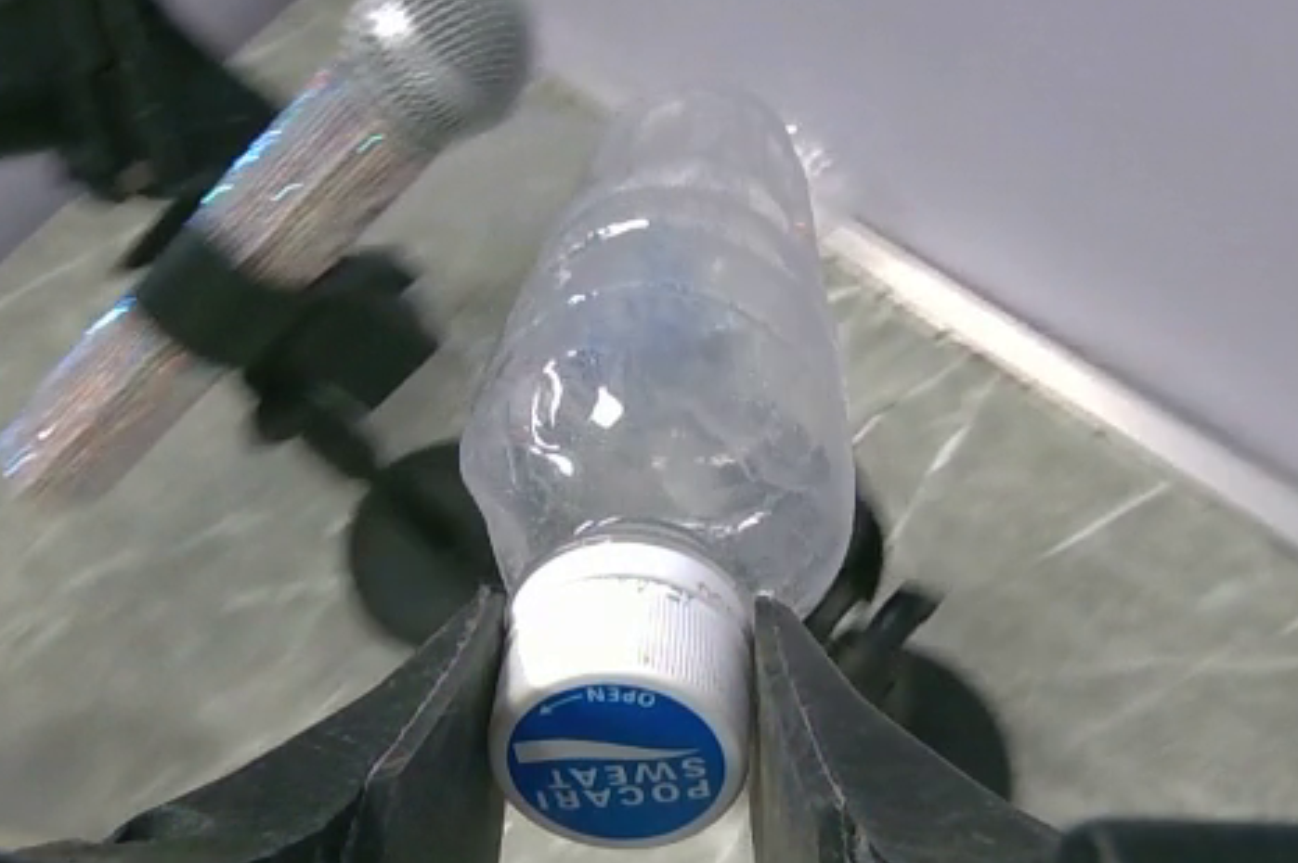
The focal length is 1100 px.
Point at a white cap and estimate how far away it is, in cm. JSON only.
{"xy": [622, 727], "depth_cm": 12.1}
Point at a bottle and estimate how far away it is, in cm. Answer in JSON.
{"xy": [658, 449], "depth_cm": 15.3}
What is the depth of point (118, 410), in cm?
34.8
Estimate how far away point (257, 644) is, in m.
0.550
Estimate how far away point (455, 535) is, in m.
0.531
